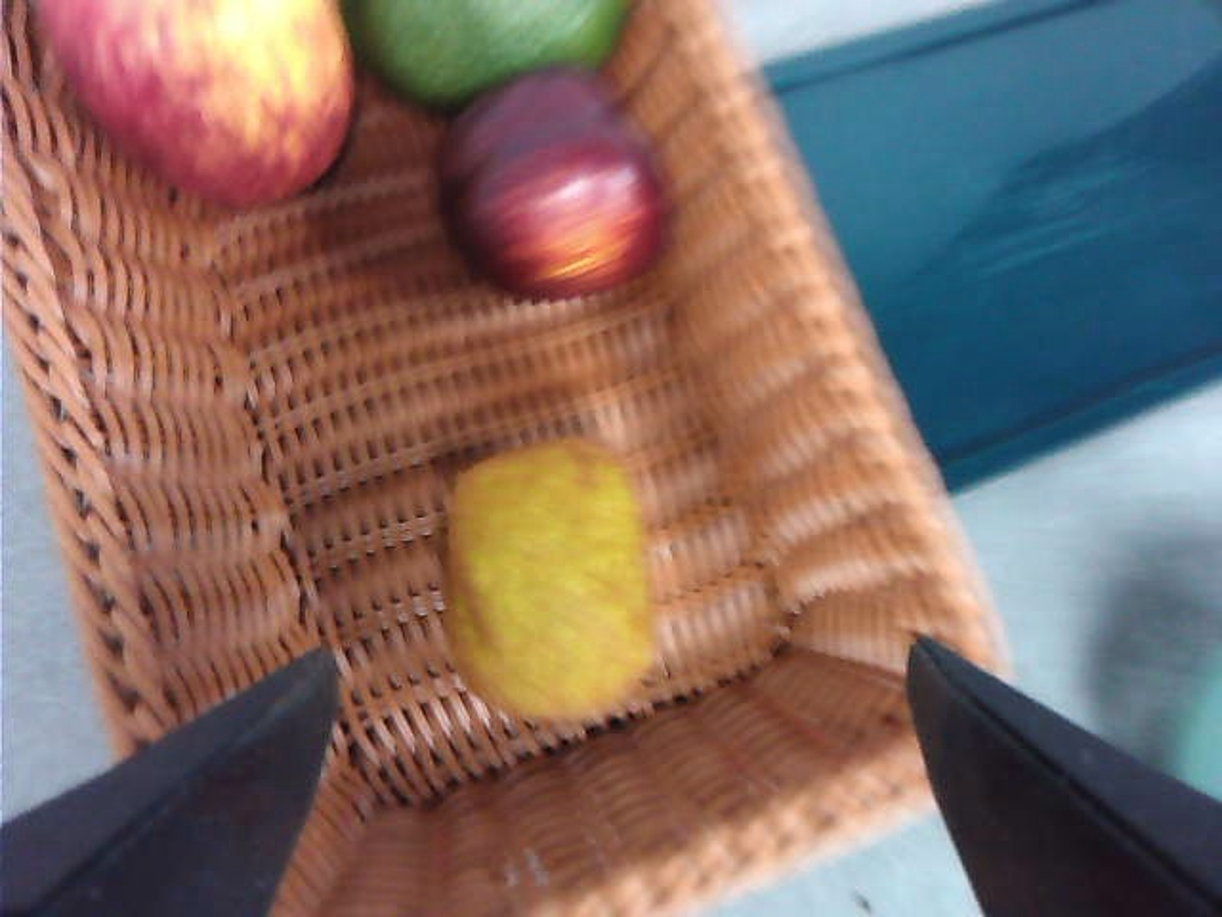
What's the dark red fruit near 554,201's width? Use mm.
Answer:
58 millimetres
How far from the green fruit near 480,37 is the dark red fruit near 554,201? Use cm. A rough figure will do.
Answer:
6 centimetres
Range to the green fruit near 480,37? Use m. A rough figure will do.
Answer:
0.24 metres
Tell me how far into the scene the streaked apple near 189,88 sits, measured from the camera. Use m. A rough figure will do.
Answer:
0.21 metres
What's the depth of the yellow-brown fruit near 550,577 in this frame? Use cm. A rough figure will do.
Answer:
21 centimetres
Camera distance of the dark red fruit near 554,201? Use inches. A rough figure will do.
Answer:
9 inches
